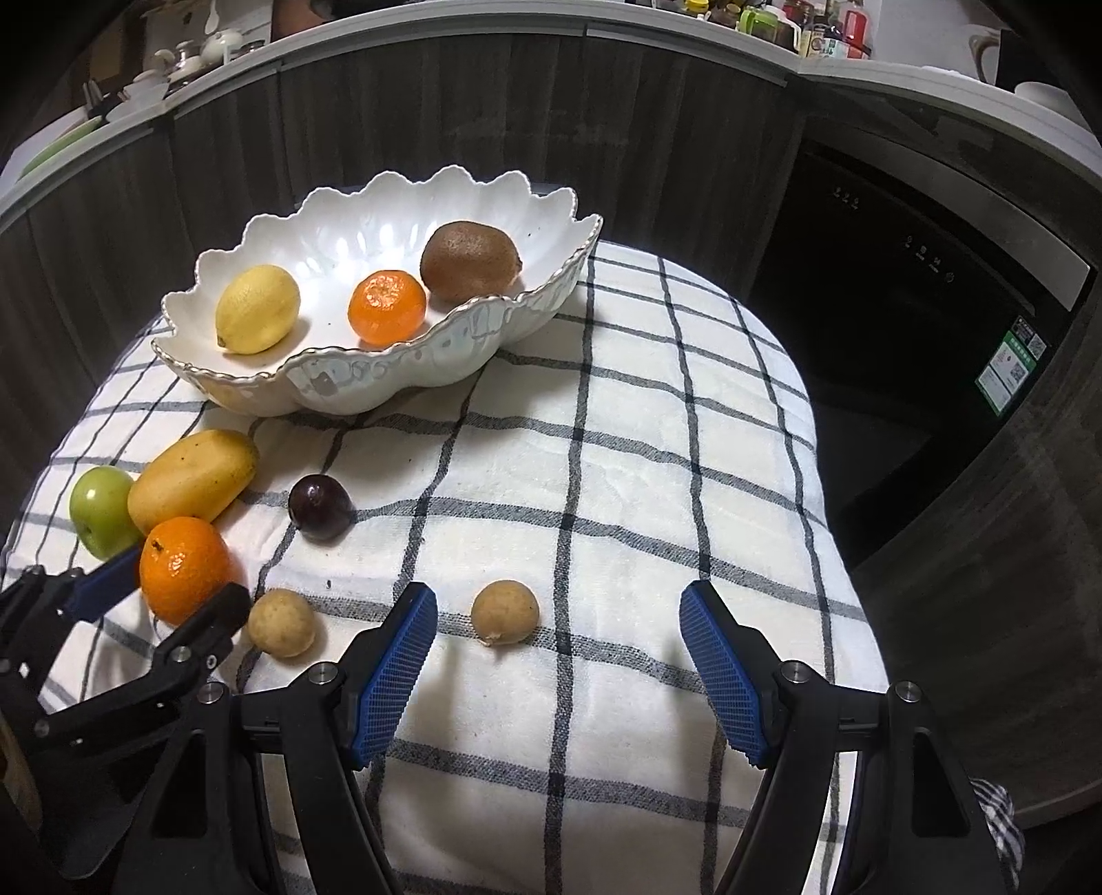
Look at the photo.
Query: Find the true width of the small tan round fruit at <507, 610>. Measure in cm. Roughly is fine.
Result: 2
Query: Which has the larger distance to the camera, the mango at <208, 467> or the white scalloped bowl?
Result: white scalloped bowl
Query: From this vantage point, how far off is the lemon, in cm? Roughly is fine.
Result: 19
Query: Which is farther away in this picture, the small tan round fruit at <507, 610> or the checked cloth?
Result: checked cloth
